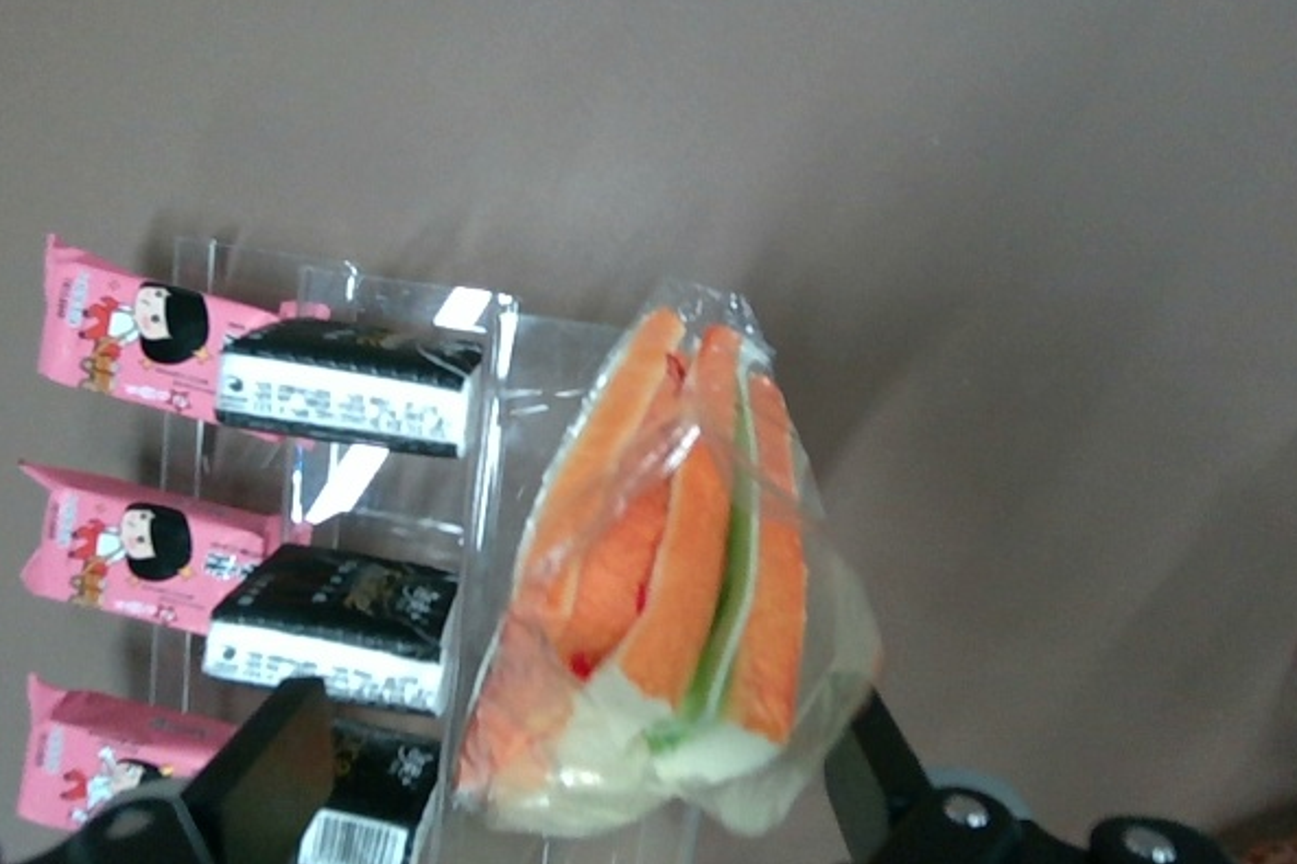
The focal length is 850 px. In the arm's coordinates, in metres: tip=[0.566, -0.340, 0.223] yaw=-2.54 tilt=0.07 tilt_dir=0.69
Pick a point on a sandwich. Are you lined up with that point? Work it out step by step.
Sandwich: pixel (672, 567)
Where the gripper would land: (584, 682)
Error right in the picture ≈ 0.017 m
Error up in the picture ≈ 0.023 m
Picture right, in the arm's axes = (cos(yaw), sin(yaw)) = (cos(-2.54), sin(-2.54)) = (-0.824, -0.566)
Picture up, in the arm's axes = (-sin(yaw), cos(yaw)) = (0.566, -0.824)
Move = error right × picture right + error up × picture up = 0.017 × (-0.824, -0.566) + 0.023 × (0.566, -0.824) = (-0.001, -0.029) m
Goal = tip + move = (0.566, -0.340) + (-0.001, -0.029) = (0.565, -0.369) m
Length of the move = √((-0.001)² + (-0.029)²) = 0.029 m
Lined up (within 0.02 m)? 0.029 ≥ 0.02, so no
